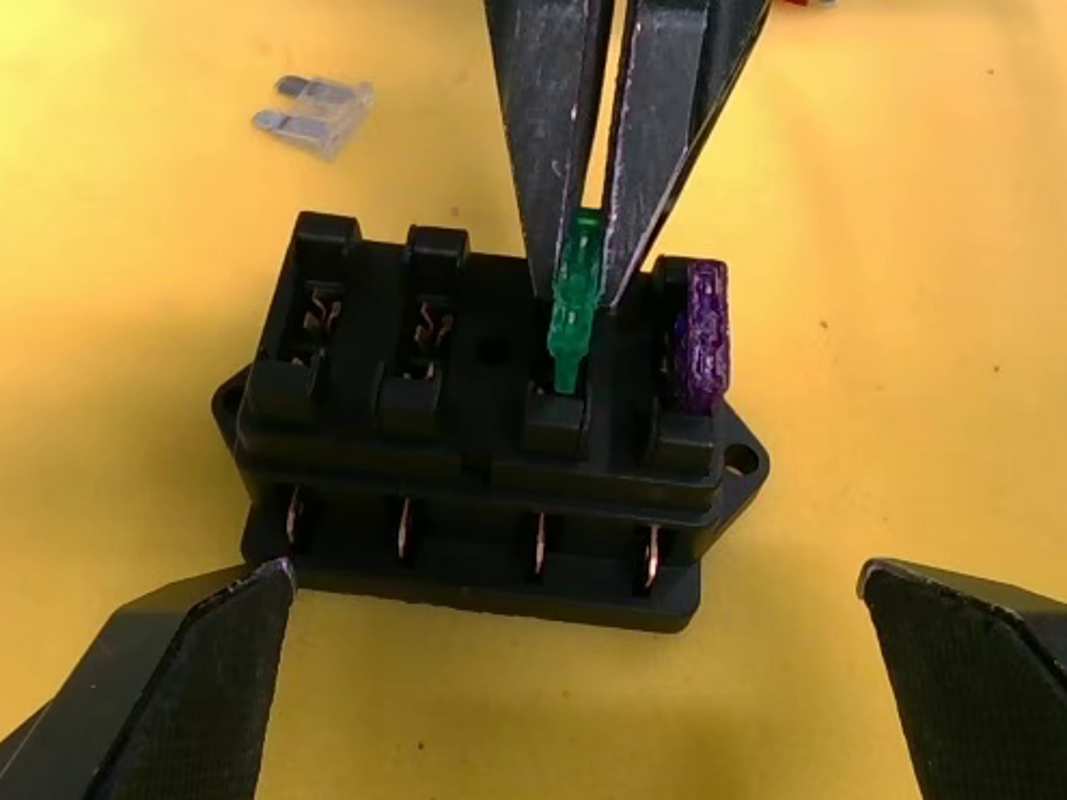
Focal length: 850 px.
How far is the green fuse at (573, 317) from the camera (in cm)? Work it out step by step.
True size ≈ 2.2 cm
Opposite edges: (566, 394), (584, 207)
Apparent size = √((584 - 566)² + (394 - 207)²) = 188 px
Depth = focal length · true size / apparent size = 850 · 2.2 / 188 = 9.9 cm
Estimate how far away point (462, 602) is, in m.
0.123
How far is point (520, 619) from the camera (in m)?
0.125
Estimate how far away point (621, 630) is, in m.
0.125
